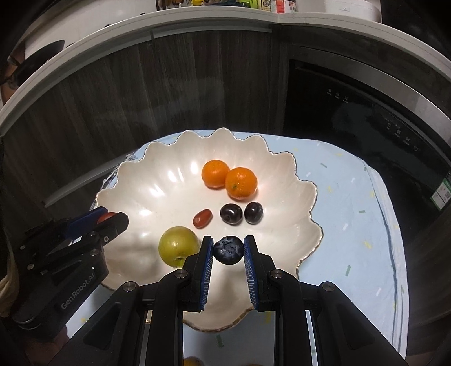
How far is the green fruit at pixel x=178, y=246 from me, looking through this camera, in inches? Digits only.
6.6
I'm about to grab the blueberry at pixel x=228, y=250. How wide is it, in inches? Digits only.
0.8
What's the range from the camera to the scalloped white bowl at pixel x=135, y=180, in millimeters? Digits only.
250
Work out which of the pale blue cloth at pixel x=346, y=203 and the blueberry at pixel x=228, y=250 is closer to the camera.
blueberry
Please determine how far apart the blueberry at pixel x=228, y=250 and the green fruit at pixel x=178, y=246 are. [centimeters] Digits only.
7.9
